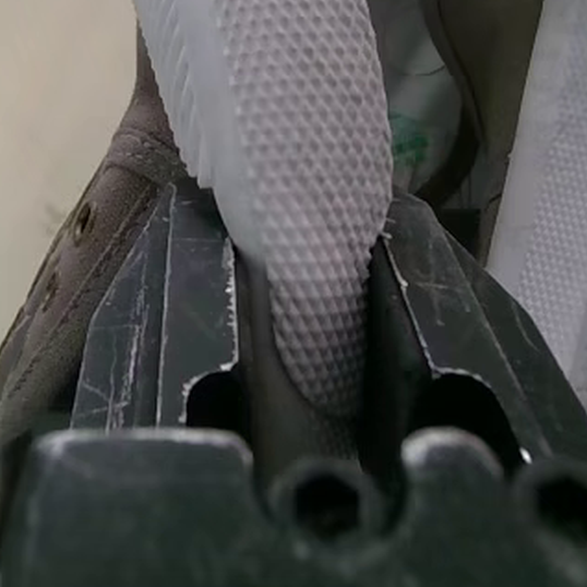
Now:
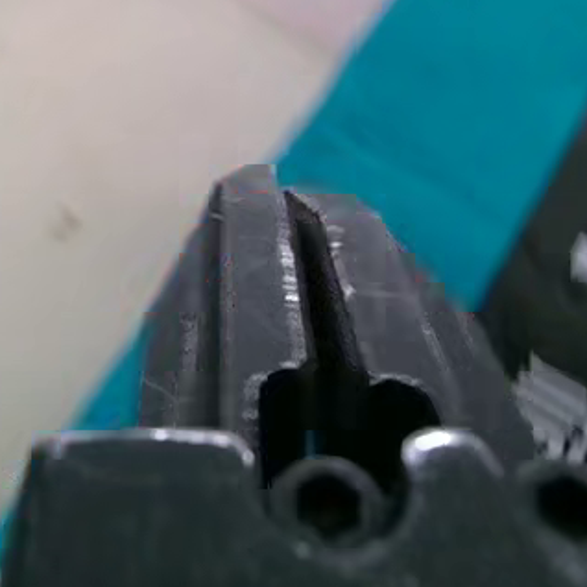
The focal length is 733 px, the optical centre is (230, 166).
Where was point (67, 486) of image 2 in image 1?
on the gripper
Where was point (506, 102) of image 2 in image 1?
hidden
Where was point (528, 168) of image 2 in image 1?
hidden
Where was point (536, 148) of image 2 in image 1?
hidden
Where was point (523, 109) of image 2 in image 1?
hidden
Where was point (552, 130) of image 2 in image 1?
hidden
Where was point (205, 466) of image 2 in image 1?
on the gripper
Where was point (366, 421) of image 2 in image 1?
on the gripper
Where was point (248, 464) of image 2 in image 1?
on the gripper
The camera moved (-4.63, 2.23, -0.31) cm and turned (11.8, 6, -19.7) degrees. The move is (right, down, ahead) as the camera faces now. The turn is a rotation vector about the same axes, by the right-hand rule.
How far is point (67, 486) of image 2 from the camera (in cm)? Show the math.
In image 1: it moves with the camera, so can't triangulate
Depth ≈ 5.6 cm
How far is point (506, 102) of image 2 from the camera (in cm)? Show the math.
In image 1: hidden, so can't triangulate
Depth ≈ 13.7 cm
